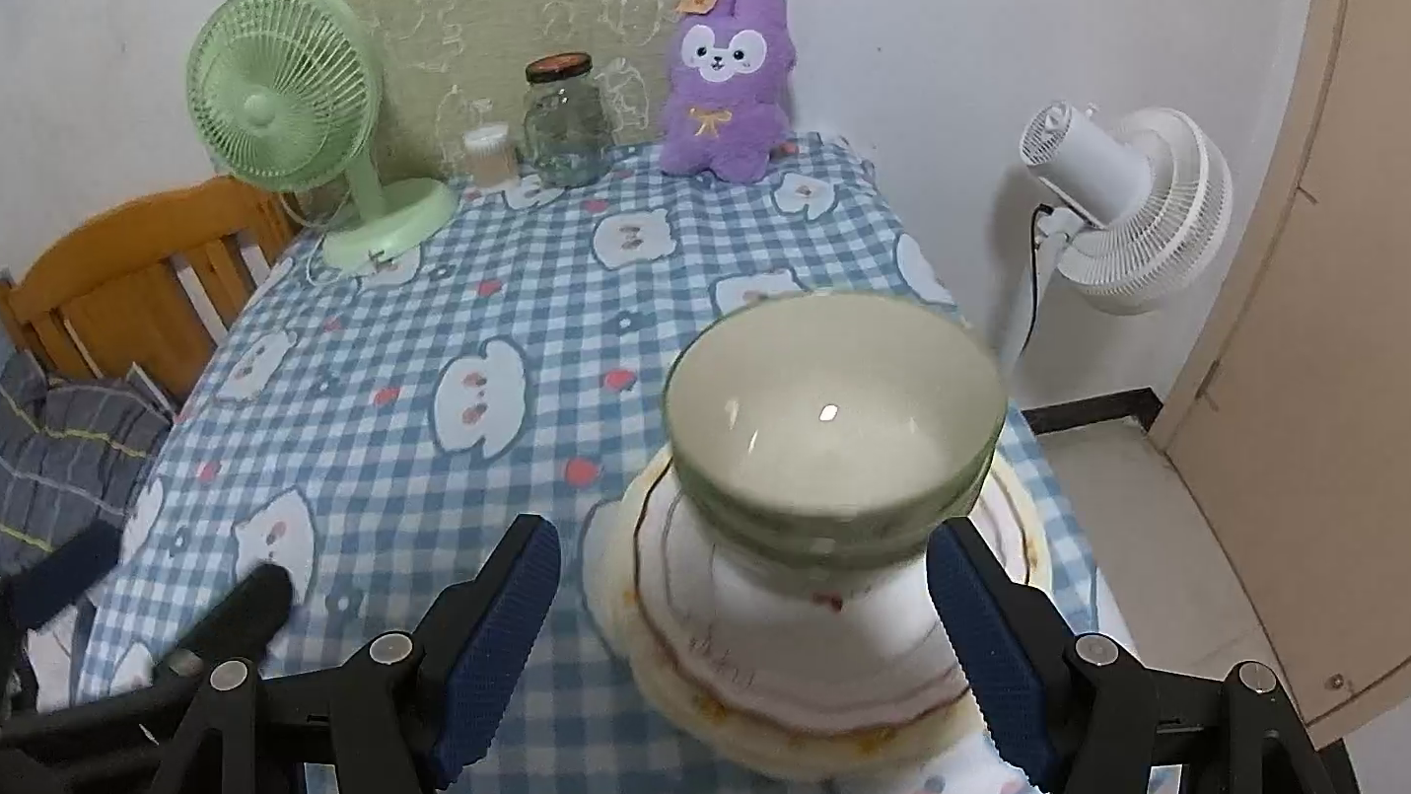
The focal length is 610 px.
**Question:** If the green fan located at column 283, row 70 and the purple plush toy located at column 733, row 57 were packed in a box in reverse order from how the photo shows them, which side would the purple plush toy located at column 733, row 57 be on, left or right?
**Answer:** left

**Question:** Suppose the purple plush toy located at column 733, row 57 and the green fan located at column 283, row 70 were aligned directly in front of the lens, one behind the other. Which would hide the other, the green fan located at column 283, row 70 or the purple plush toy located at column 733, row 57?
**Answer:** the green fan

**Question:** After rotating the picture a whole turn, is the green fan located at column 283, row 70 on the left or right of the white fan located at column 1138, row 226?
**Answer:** left

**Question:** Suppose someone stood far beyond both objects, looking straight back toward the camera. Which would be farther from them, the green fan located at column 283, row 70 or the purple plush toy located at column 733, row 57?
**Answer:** the green fan

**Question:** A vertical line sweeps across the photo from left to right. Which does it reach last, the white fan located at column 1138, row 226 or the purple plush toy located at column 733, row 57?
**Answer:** the white fan

